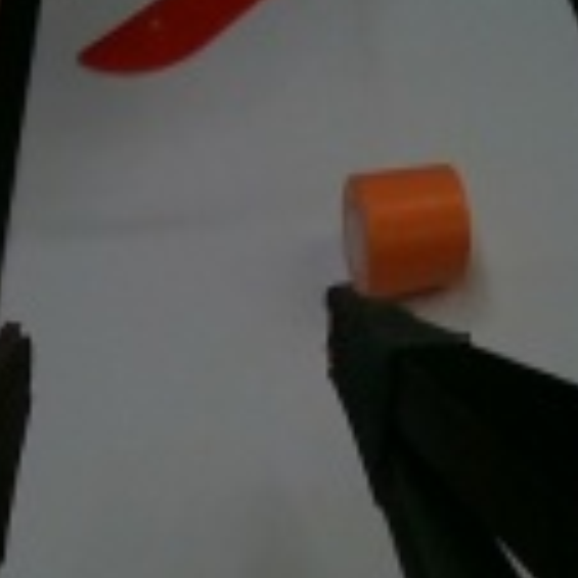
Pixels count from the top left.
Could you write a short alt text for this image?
A dark gripper over a pale surface with an orange cylinder and part of a red object in view.
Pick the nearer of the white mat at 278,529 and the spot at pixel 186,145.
Checking the white mat at 278,529 against the spot at pixel 186,145, the one with less depth is the white mat at 278,529.
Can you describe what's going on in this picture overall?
A dark two-fingered gripper reaches in over a pale grey-white surface in dim light. An orange cylinder lies on its side near the tip of the right finger, and part of a flat red object with a rounded tip shows at the top left.
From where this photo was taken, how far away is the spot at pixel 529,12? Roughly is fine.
The depth of the spot at pixel 529,12 is 41 centimeters.
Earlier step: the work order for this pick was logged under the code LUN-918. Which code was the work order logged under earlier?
LUN-918
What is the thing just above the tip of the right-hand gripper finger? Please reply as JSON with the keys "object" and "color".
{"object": "cylinder", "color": "orange"}
